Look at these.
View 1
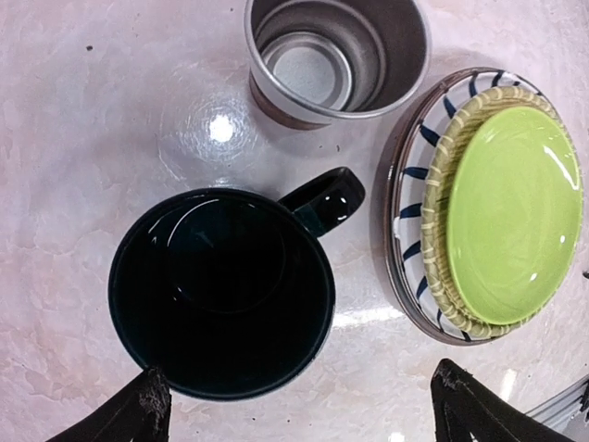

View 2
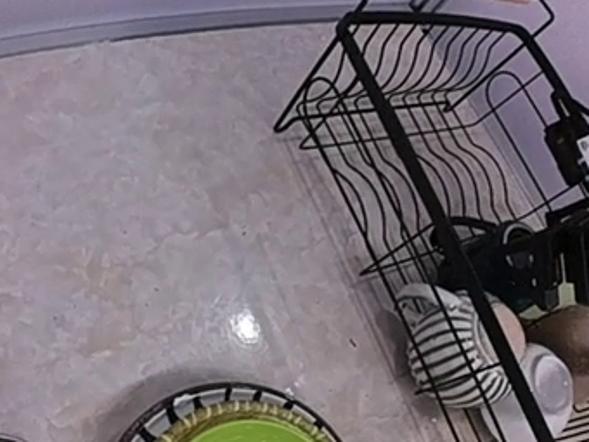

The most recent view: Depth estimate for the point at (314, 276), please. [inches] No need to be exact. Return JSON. {"estimate_in": 22}
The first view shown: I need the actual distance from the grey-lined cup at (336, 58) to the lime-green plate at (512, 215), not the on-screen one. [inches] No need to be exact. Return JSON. {"estimate_in": 6}
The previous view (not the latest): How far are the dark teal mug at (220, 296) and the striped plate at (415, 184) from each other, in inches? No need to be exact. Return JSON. {"estimate_in": 5}
